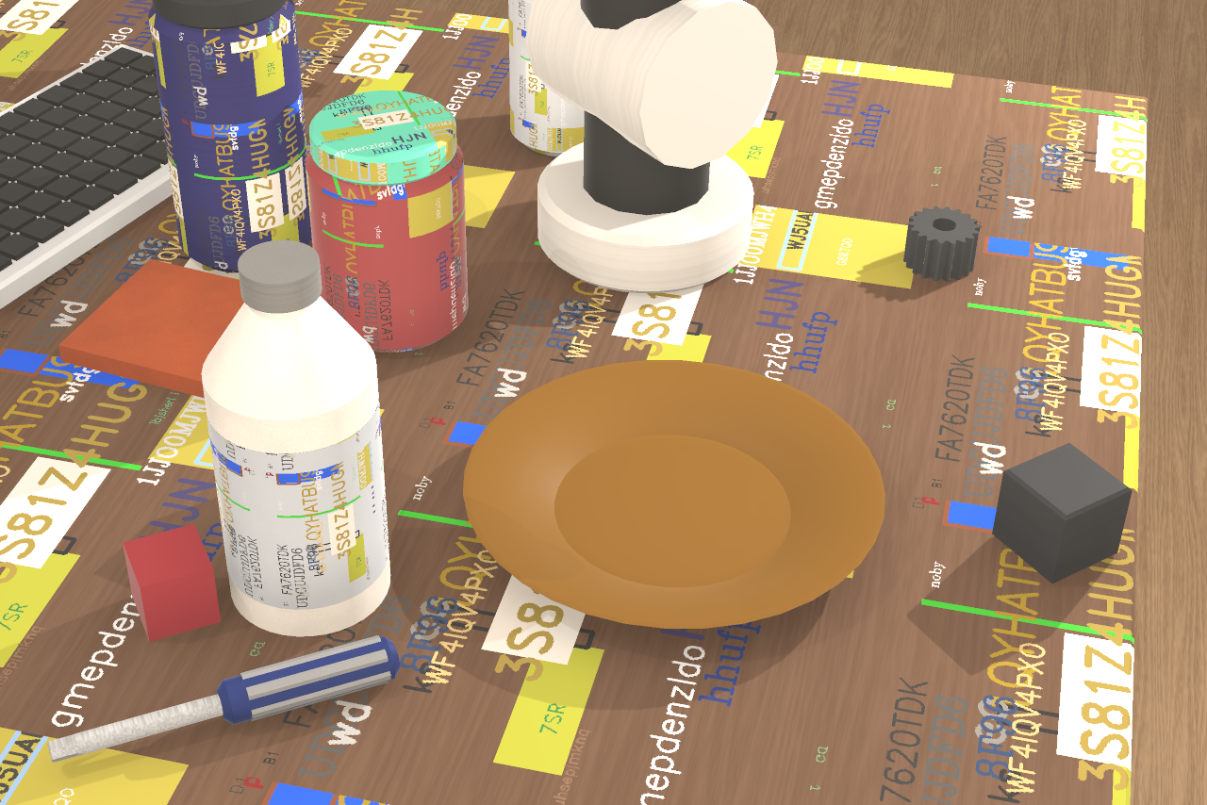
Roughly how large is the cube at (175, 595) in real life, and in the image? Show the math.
True size ~ 4.1 cm
Endpoints: (159, 532), (185, 631)
Size in the image = sqrt((185 - 159)**2 + (631 - 532)**2) = 102 px
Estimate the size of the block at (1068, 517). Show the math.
True size ~ 6.0 cm
Endpoints: (1010, 468), (1112, 554)
Size in the image = sqrt((1112 - 1010)**2 + (554 - 468)**2) = 133 px
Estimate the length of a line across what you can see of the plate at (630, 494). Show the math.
True size ~ 18.2 cm
Endpoints: (463, 494), (884, 494)
Size in the image = 884 - 463 = 421 px
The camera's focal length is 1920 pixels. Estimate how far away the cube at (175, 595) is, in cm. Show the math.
Depth = focal length * true size / size in the image = 1920 * 4.1 / 102 = 77.2 cm
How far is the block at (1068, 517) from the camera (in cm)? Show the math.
Depth = focal length * true size / size in the image = 1920 * 6.0 / 133 = 86.6 cm
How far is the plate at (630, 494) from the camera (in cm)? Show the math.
Depth = focal length * true size / size in the image = 1920 * 18.2 / 421 = 83.0 cm
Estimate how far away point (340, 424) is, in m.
0.72
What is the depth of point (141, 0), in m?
1.25
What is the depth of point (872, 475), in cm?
83.9
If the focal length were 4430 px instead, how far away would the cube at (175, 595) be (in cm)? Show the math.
Depth = focal length * true size / size in the image = 4430 * 4.1 / 102 = 178.1 cm
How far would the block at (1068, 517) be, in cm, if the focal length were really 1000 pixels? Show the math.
Depth = focal length * true size / size in the image = 1000 * 6.0 / 133 = 45.1 cm
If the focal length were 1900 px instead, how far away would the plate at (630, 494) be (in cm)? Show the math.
Depth = focal length * true size / size in the image = 1900 * 18.2 / 421 = 82.1 cm
